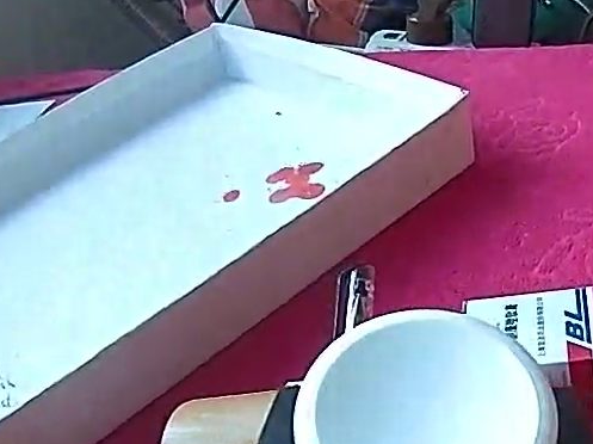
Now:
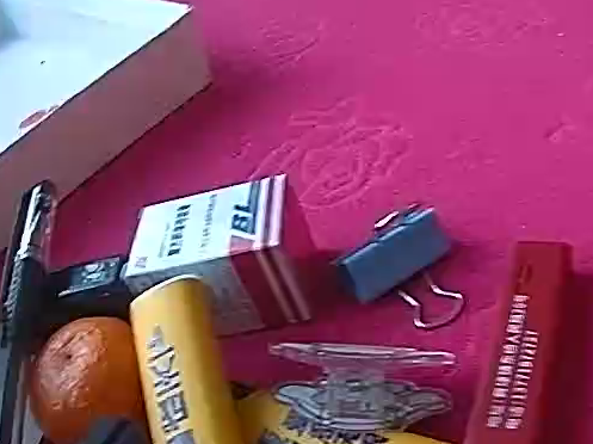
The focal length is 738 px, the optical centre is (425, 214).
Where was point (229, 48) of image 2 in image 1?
[487, 128]
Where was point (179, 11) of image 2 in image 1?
[452, 93]
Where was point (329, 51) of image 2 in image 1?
[590, 145]
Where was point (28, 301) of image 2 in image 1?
hidden
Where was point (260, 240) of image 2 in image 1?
out of view
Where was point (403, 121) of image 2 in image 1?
out of view
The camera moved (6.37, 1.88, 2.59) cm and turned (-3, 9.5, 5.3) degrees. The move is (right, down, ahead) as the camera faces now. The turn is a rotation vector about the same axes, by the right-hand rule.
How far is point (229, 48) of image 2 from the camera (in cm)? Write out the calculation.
Match in image 1: (487, 128)
Lens distortion: too large to triangulate
Depth ~ 37.2 cm
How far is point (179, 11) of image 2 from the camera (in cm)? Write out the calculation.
Match in image 1: (452, 93)
Lens distortion: too large to triangulate
Depth ~ 32.4 cm
